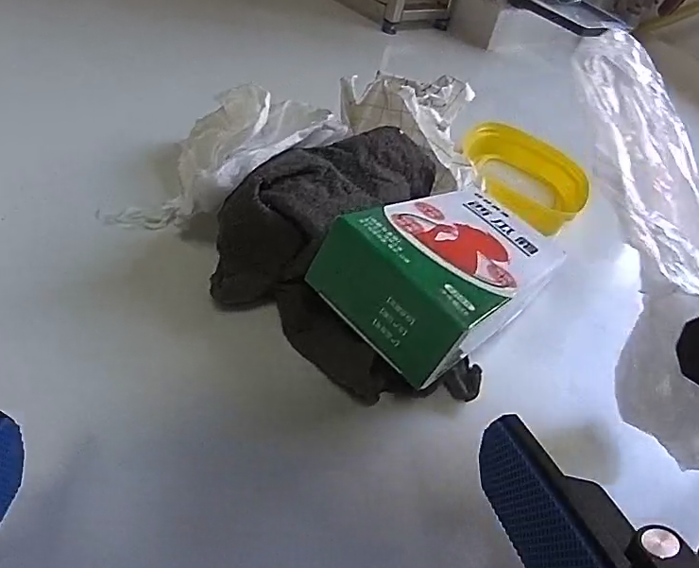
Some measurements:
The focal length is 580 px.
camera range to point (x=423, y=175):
234 mm
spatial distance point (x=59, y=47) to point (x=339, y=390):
278 mm
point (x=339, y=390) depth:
186 mm
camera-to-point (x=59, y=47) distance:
305 mm
